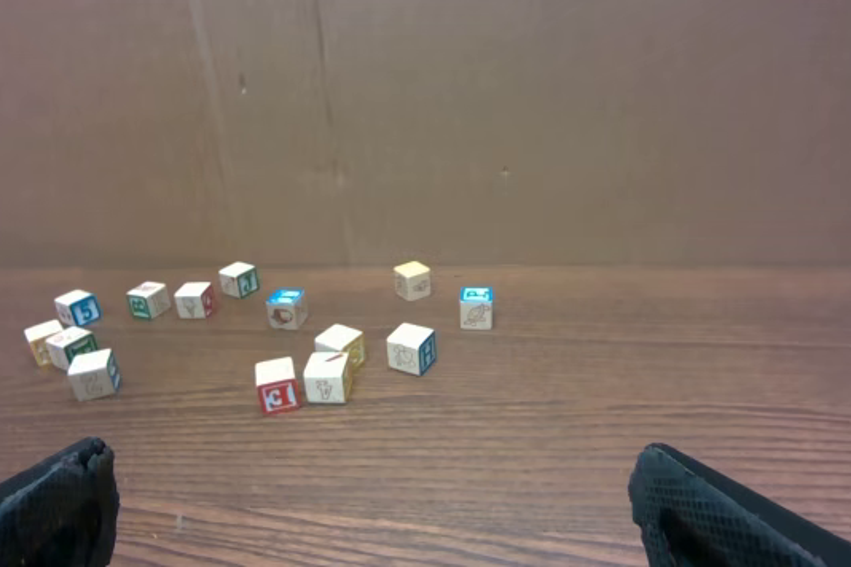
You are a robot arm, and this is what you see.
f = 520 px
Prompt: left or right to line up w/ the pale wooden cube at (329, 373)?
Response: left

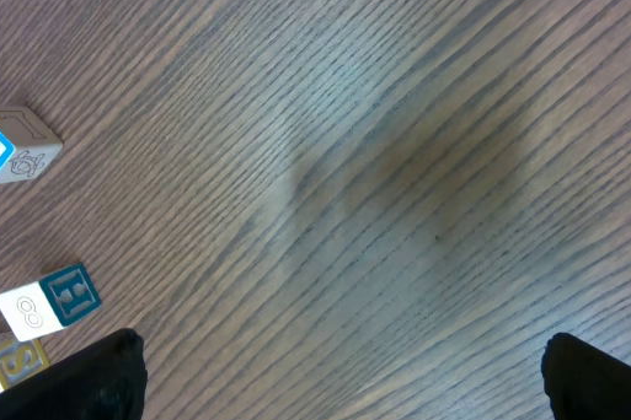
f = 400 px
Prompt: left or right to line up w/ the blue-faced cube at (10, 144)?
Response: left

